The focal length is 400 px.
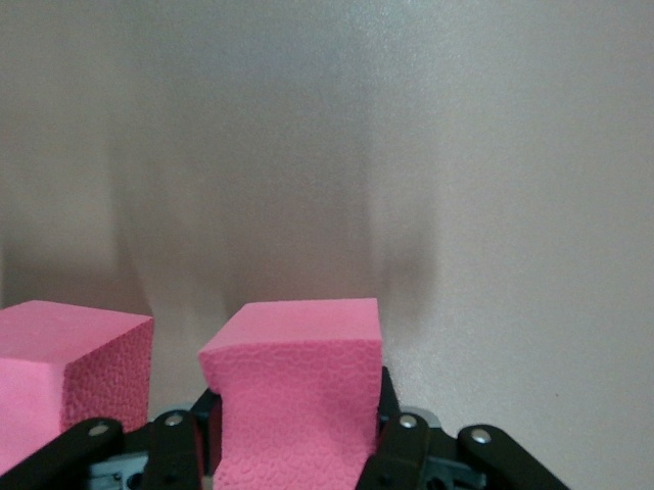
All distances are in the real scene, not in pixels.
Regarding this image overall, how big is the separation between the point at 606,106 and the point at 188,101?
0.180 meters

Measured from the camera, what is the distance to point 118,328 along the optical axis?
166 mm

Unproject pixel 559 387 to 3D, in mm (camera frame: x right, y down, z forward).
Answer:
(105, 63, 179)

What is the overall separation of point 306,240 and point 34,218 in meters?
0.127

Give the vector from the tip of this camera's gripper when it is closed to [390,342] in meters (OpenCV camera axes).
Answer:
(0.038, -0.020, 0.016)

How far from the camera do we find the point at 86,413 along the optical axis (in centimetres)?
14.1

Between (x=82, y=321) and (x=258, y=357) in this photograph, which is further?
(x=82, y=321)

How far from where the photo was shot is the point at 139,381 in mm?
178

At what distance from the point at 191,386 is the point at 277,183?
0.104 metres

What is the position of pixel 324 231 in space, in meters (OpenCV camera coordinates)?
(-0.003, -0.008, 0.177)

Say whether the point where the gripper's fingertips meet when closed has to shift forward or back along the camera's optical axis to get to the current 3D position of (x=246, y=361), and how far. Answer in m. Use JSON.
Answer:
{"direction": "back", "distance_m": 0.044}

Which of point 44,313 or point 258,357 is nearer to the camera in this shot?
point 258,357

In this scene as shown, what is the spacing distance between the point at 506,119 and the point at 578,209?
5.1 centimetres

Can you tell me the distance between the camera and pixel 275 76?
171mm

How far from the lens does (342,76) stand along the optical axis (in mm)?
170

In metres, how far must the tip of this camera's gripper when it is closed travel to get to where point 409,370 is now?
0.050

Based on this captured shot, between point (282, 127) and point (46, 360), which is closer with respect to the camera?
point (46, 360)

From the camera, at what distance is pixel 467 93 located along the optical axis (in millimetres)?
169

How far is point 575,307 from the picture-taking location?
175 millimetres

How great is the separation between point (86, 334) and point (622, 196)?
0.754ft

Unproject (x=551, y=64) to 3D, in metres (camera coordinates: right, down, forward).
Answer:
(0.094, -0.078, 0.166)

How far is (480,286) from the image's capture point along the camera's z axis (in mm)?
176

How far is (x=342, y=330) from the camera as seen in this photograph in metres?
0.125

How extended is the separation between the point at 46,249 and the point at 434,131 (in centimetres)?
18.6

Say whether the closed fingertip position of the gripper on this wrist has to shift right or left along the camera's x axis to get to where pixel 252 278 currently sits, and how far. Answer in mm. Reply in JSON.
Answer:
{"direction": "left", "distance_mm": 25}
